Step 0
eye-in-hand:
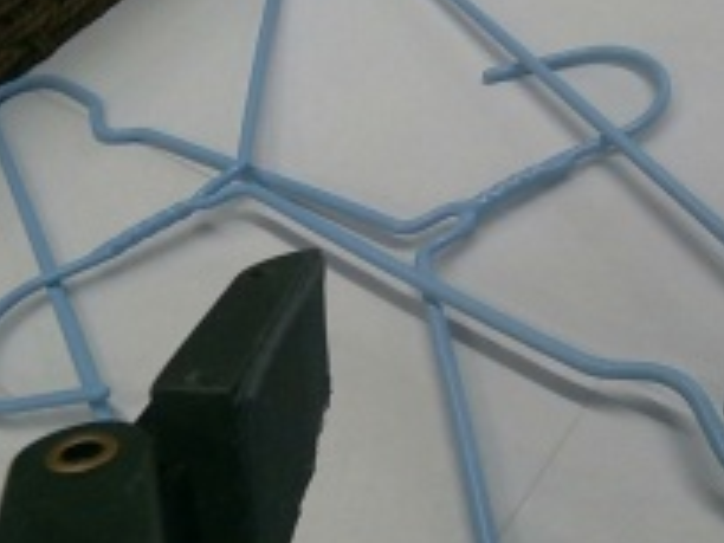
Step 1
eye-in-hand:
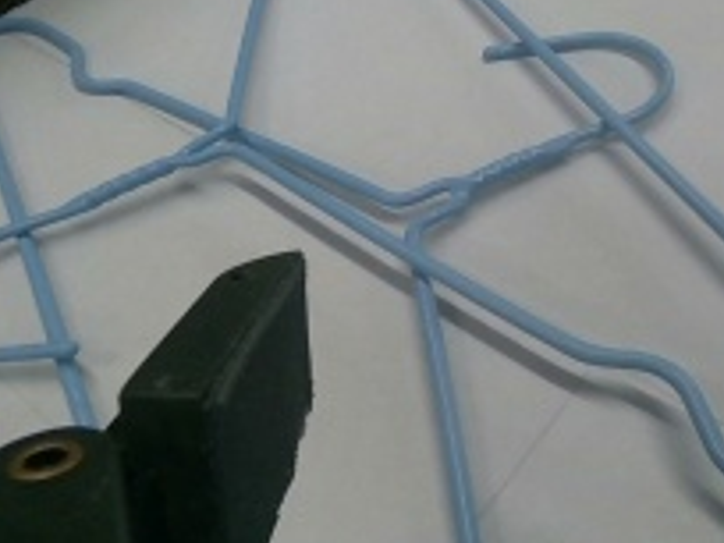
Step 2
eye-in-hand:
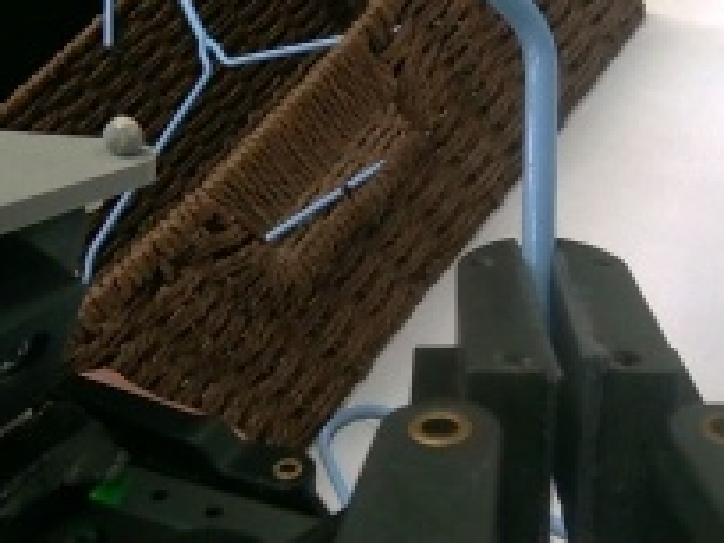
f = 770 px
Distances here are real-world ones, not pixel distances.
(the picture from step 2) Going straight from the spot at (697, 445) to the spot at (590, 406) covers 1.1cm.
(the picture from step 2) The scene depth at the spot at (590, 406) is 7.3cm.
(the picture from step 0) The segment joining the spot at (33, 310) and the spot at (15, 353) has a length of 1.6cm.
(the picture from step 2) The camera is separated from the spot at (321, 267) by 30.5cm.
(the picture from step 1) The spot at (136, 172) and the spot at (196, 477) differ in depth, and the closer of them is the spot at (196, 477).
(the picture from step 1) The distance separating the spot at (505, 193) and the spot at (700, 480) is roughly 9.6cm.
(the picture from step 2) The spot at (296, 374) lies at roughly 31.6cm from the camera.
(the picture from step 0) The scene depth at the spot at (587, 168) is 22.4cm.
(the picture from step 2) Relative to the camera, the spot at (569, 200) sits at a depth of 32.6cm.
